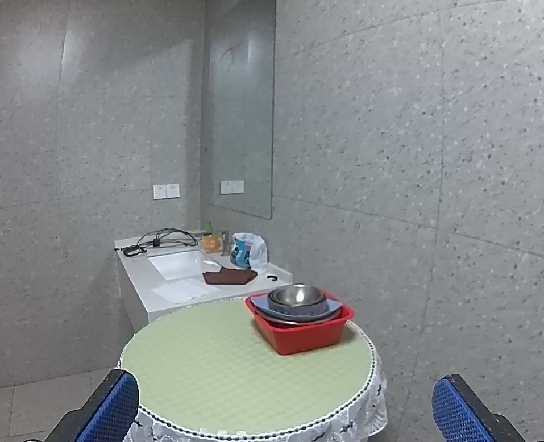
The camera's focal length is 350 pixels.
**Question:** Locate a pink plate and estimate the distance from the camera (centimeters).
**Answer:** Not visible.

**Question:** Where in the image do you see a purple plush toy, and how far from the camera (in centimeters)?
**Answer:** Not found.

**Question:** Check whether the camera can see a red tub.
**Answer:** Yes.

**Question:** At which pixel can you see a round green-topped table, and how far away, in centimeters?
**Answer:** column 225, row 376, 65.9 centimeters

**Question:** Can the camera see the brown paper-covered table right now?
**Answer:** No.

